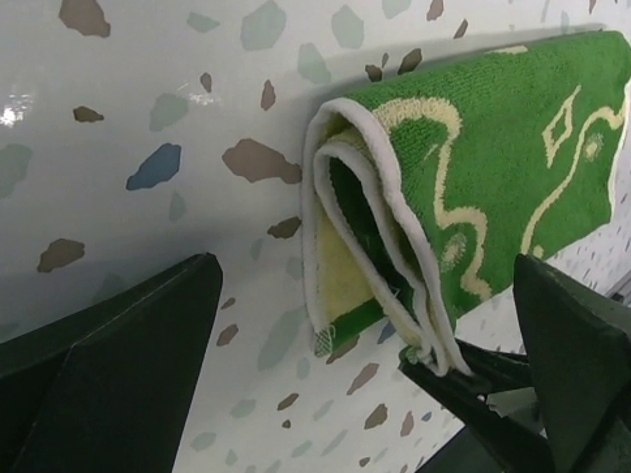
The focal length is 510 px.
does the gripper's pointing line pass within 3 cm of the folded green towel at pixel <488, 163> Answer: nope
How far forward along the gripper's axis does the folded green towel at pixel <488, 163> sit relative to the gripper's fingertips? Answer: Along where the gripper points, the separation between its tips and the folded green towel at pixel <488, 163> is 7.3 cm.
